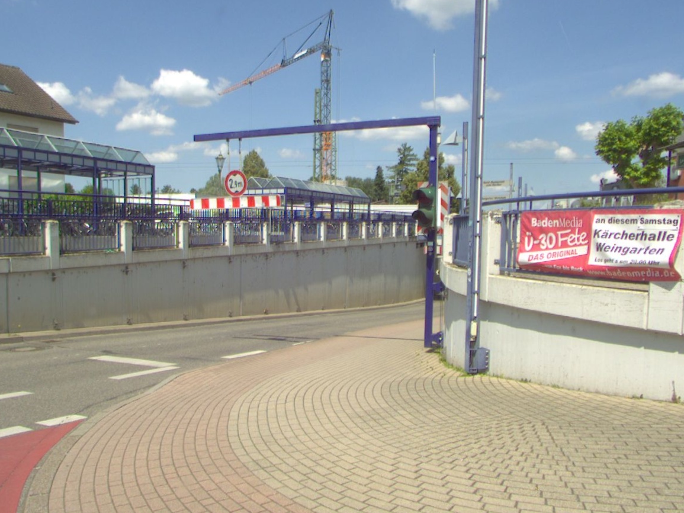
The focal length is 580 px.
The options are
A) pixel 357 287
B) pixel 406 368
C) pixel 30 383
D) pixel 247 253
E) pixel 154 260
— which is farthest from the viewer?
pixel 357 287

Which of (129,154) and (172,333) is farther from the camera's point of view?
(129,154)

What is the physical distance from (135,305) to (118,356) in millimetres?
6054

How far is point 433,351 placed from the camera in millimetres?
12514

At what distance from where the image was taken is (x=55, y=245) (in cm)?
1396

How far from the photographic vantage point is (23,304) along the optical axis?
43.5ft

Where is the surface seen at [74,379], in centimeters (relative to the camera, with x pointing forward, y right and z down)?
(846, -409, 182)

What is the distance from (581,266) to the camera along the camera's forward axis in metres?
6.62

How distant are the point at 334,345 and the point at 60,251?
7409 millimetres

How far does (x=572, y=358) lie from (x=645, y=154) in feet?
77.6

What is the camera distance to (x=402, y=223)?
130ft

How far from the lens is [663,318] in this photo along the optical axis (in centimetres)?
586

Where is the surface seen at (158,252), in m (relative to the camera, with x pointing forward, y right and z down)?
(17.37, -5.66, -0.14)

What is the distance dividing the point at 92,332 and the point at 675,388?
42.9 ft

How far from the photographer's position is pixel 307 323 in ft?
70.2

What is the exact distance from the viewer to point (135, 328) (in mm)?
16036

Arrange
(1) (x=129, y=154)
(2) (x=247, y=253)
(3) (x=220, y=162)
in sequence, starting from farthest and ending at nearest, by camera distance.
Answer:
1. (3) (x=220, y=162)
2. (2) (x=247, y=253)
3. (1) (x=129, y=154)

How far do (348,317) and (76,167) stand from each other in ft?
41.5

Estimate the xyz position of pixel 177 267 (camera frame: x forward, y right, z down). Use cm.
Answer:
(1838, -536, 33)

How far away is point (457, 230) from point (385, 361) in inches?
101

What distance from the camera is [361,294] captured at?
32.5m

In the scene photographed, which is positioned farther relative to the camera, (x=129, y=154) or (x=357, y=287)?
(x=357, y=287)

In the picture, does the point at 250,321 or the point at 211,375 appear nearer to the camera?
the point at 211,375
